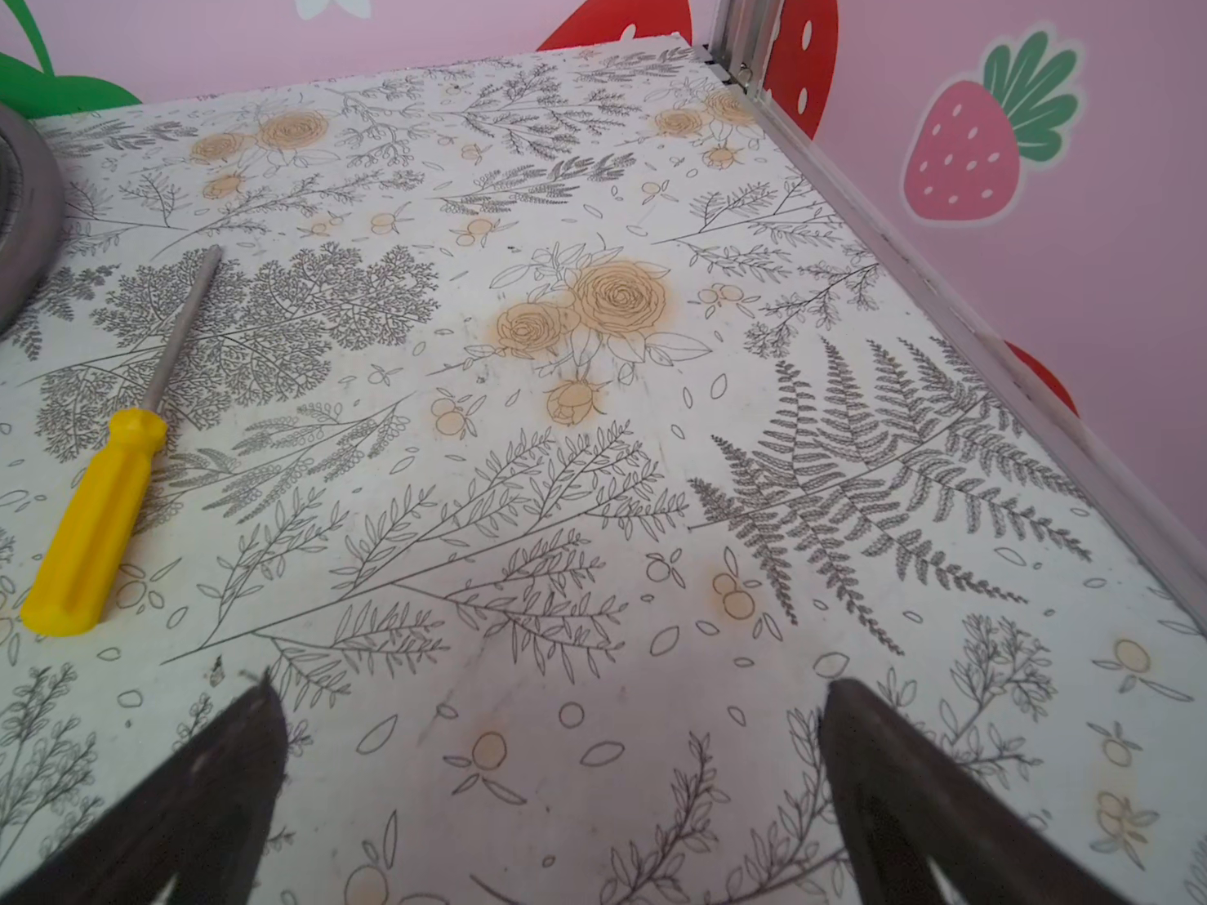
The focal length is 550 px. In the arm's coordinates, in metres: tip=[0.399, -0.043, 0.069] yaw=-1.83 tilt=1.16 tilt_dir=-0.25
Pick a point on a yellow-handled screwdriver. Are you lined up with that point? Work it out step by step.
Yellow-handled screwdriver: pixel (62, 610)
Spot straight below the gripper: (558, 785)
Gap right in the picture ≈ -0.142 m
Gap up in the picture ≈ 0.037 m
Picture right, in the arm's axes = (cos(yaw), sin(yaw)) = (cos(-1.83), sin(-1.83)) = (-0.256, -0.967)
Picture up, in the arm's axes = (-sin(yaw), cos(yaw)) = (0.967, -0.256)
Move = gap right × picture right + gap up × picture up = -0.142 × (-0.256, -0.967) + 0.037 × (0.967, -0.256) = (0.072, 0.128) m
Target = tip + move = (0.399, -0.043) + (0.072, 0.128) = (0.471, 0.085) m
Distance to move = √(0.072² + 0.128²) = 0.147 m
Lined up (within 0.02 m)? 0.147 ≥ 0.02, so no
